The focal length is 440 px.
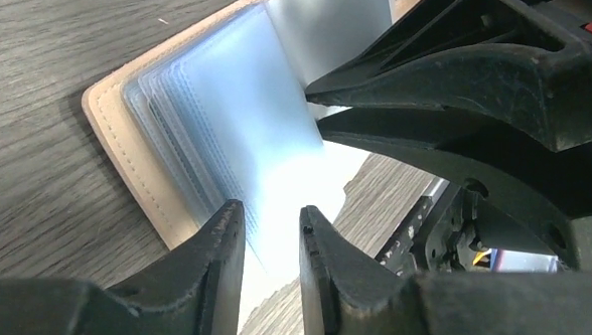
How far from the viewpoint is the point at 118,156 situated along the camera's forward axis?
0.419 ft

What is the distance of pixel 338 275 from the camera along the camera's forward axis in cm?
8.4

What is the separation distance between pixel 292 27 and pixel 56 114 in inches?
4.19

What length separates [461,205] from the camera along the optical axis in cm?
34.1

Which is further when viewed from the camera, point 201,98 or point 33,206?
point 201,98

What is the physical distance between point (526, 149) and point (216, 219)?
9.4 centimetres

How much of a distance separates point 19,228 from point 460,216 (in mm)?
303

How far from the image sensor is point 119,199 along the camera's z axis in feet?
0.44

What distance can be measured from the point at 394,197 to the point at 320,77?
0.384 ft

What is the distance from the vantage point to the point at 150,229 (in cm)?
14.2

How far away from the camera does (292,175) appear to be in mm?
171

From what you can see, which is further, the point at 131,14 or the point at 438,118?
the point at 438,118

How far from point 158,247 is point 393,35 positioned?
123mm

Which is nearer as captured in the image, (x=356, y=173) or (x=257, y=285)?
(x=257, y=285)

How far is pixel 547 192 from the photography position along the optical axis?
118 mm

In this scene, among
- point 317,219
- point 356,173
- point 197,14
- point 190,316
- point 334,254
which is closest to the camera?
point 190,316

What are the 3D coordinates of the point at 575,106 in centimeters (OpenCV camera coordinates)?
(5.8, -1.3, 9.3)

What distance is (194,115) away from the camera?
0.442 feet

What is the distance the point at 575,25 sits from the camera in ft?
0.34

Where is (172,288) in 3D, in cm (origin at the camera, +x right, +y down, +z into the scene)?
(-2.2, 2.1, 7.6)

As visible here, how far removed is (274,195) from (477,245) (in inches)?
9.62

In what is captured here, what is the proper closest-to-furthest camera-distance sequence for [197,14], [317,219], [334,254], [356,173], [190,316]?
[190,316]
[334,254]
[317,219]
[197,14]
[356,173]

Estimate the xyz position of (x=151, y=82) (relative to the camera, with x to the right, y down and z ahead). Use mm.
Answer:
(-43, -25, 127)
